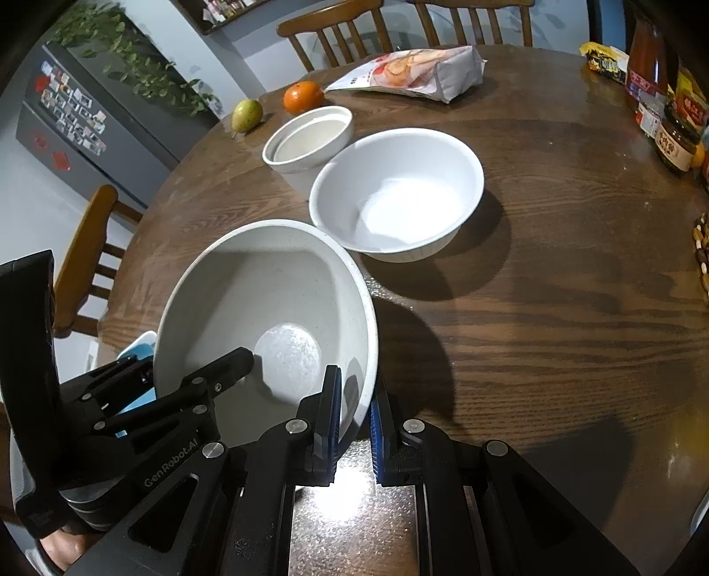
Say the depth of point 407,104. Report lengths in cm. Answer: 26.9 cm
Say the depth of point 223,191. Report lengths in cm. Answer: 33.3 cm
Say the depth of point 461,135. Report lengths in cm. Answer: 21.9 cm
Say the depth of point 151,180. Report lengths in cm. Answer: 97.9 cm
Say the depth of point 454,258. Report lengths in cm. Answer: 17.8 cm
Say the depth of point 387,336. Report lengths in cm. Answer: 17.5 cm
